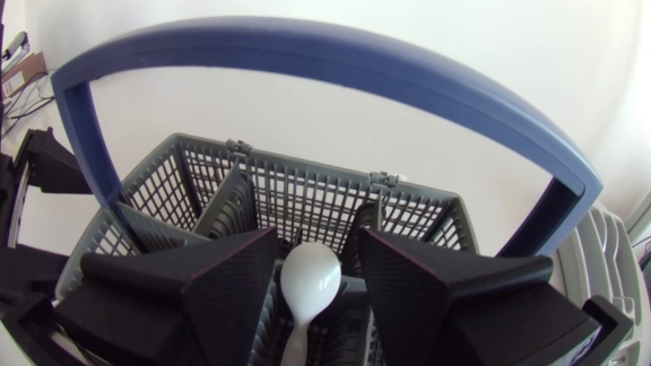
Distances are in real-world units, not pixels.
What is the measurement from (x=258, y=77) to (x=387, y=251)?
54.0cm

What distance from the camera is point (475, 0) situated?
35.2 cm

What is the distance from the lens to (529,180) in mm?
399

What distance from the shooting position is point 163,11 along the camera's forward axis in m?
0.51

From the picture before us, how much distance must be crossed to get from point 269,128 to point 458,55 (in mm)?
416

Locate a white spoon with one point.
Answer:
(309,282)

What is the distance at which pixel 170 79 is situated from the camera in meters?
0.49

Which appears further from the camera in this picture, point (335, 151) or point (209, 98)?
point (209, 98)

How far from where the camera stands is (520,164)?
43.4 centimetres

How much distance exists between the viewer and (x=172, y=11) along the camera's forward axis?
0.51m

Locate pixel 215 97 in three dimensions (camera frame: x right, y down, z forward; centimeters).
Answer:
(-21.4, -16.3, 44.6)

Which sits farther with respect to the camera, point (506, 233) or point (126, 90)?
point (126, 90)

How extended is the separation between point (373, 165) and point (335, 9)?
35.2 centimetres

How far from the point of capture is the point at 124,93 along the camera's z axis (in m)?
0.44

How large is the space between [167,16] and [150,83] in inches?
9.79

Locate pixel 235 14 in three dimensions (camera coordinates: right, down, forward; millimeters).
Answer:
(-218, -406, 497)

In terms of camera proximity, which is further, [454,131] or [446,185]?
[454,131]

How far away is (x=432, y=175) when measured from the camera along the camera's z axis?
1.194 ft
